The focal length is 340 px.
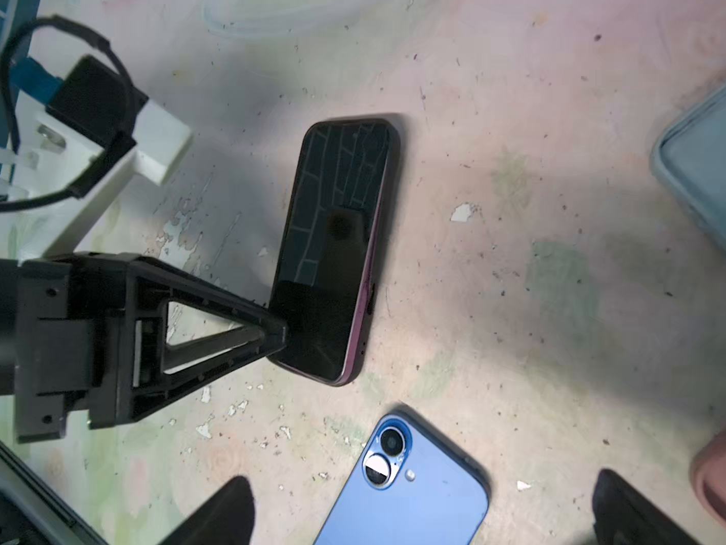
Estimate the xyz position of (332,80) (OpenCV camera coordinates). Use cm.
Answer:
(-1.9, -12.3, 25.4)

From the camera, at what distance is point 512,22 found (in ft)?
0.63

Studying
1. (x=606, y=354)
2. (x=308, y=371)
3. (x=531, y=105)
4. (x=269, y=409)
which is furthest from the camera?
(x=269, y=409)

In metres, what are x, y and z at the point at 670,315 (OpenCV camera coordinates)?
(0.139, 0.018, 0.137)

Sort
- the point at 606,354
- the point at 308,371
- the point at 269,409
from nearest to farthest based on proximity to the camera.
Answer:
1. the point at 606,354
2. the point at 308,371
3. the point at 269,409

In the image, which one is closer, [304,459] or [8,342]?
[8,342]

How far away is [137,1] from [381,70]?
0.963 ft

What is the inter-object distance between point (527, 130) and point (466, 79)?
4.9 centimetres

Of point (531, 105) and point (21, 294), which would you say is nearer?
point (21, 294)

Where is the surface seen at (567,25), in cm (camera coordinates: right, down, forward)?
(10.9, -12.2, 17.6)

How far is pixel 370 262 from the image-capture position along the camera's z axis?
0.20 m

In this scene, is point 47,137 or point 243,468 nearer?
point 47,137

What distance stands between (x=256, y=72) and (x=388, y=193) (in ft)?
0.53

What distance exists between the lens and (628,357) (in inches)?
5.64

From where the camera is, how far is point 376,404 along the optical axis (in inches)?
8.09

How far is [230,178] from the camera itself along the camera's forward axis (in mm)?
291

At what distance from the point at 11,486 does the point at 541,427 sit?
50.9 cm

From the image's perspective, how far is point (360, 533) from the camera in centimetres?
19.2

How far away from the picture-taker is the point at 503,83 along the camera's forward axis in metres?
0.19

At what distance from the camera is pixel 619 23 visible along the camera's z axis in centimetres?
16.4

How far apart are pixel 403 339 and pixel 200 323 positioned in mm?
170

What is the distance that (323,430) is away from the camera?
0.22 m

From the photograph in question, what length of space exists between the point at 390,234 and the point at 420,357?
72 mm
